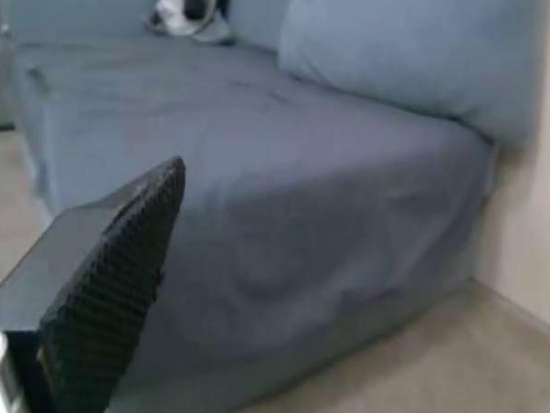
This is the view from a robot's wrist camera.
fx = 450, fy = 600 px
Operator: Tell me how far into the scene the spot at column 378, row 21 sits, measured from the camera.
Robot: about 88.6 centimetres
Operator: Tell me how far into the scene the spot at column 134, row 147 sits, measured from the camera.
Robot: about 61.1 centimetres
Operator: Tell me how far into the scene the spot at column 456, row 216 sits, measured from the camera.
Robot: about 79.8 centimetres
Operator: Tell me how far into the scene the spot at column 500, row 145 sits, measured from the camera.
Robot: about 86.2 centimetres
Operator: Tell me how far into the scene the spot at column 165, row 46 sits, measured from the camera.
Robot: about 134.4 centimetres
Operator: Tell me how far into the scene the spot at column 65, row 115 sits, measured from the camera.
Robot: about 69.6 centimetres
Operator: Work out how far the spot at column 50, row 120 is from the camera's viewpoint.
Robot: about 67.3 centimetres
